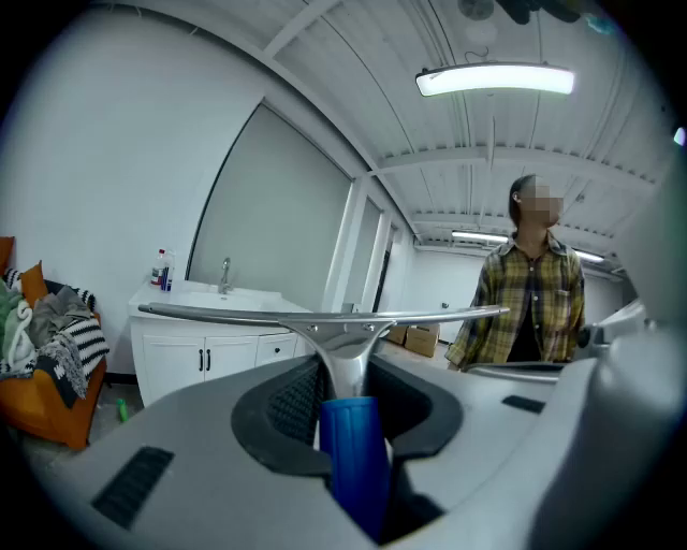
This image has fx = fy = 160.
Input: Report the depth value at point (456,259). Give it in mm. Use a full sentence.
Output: The distance between the lens and point (456,259) is 4141 mm.
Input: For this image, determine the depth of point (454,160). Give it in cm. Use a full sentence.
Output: The distance between the lens and point (454,160) is 153.4 cm.
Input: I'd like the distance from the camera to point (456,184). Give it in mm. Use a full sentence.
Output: From the viewpoint of this photo, point (456,184) is 2144 mm away.
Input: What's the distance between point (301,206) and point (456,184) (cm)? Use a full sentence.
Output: The segment joining point (301,206) and point (456,184) has a length of 248.5 cm.
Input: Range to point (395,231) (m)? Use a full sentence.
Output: Looking through the camera, point (395,231) is about 3.779 m away.
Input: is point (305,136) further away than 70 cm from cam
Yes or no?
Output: Yes
